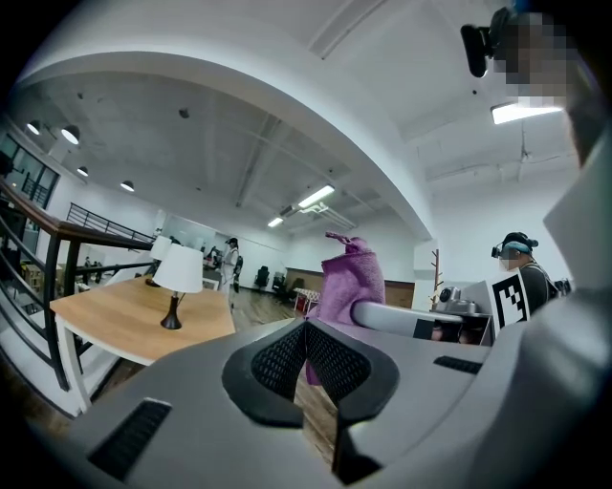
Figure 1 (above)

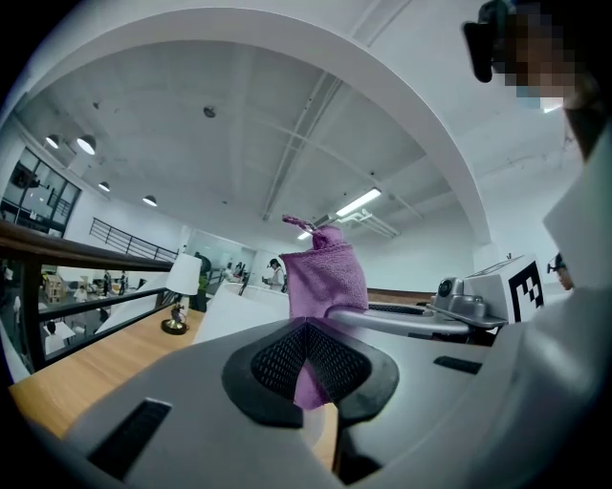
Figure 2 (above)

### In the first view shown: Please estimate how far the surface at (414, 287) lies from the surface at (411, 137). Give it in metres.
Roughly 2.59 m.

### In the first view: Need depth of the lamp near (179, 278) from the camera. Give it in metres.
Close to 0.46 m.

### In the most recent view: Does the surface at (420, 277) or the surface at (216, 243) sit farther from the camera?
The more distant is the surface at (216, 243).

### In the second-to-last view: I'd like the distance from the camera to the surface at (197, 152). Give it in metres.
About 3.17 m from the camera.

